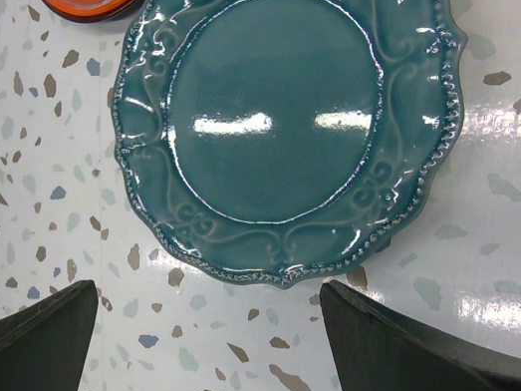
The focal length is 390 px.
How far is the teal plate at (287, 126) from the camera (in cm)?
22.9
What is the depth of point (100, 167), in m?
0.308
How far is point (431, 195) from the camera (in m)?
0.204
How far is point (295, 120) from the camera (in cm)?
22.5
